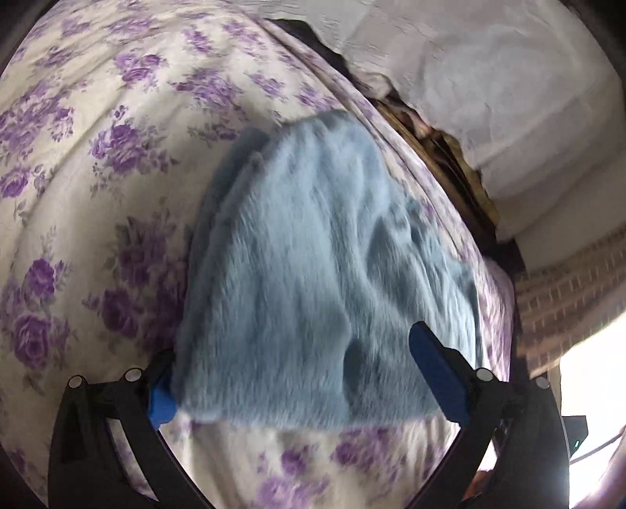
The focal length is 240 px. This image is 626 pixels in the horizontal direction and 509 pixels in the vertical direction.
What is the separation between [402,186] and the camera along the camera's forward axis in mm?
315

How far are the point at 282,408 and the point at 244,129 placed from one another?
191 millimetres

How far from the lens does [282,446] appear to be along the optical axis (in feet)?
0.314

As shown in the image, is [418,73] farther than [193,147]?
Yes

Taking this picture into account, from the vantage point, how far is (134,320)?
7.9 cm

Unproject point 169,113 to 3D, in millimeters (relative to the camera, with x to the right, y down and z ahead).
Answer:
(-96, -98, 121)

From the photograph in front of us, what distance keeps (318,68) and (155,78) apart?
26.5cm

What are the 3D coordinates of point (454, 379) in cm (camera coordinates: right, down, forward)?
(5.0, 4.2, 6.4)

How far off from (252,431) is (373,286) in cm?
10.9

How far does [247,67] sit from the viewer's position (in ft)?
0.650

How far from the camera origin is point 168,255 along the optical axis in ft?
0.320

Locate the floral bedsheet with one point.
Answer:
(78, 176)

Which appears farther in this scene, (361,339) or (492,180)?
(492,180)

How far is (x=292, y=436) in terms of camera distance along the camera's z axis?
0.102 metres

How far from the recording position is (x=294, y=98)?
0.238 m

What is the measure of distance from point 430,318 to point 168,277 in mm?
171

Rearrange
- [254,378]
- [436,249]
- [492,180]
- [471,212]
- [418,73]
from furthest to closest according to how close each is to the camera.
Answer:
1. [471,212]
2. [492,180]
3. [418,73]
4. [436,249]
5. [254,378]

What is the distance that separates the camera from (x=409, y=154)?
13.15 inches
